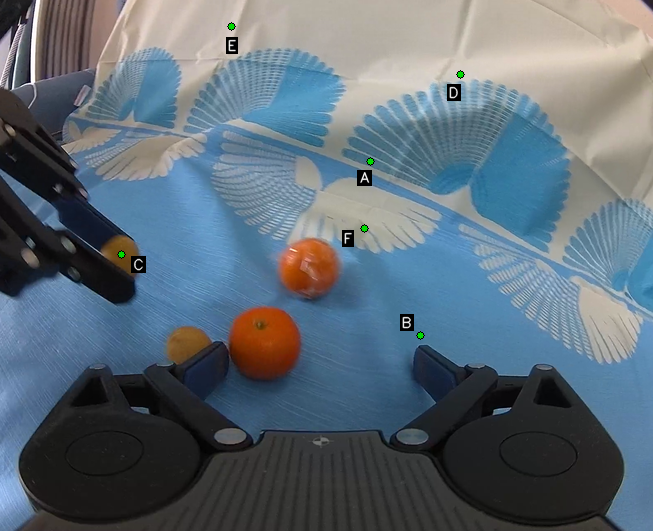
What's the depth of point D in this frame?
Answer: approximately 26.3 centimetres
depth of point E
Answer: approximately 34.6 centimetres
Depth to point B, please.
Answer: approximately 18.0 centimetres
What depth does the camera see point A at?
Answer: approximately 31.2 centimetres
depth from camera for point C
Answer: approximately 14.5 centimetres
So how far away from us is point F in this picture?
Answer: approximately 27.5 centimetres
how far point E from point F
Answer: approximately 37.9 centimetres
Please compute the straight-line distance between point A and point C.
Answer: approximately 25.3 centimetres
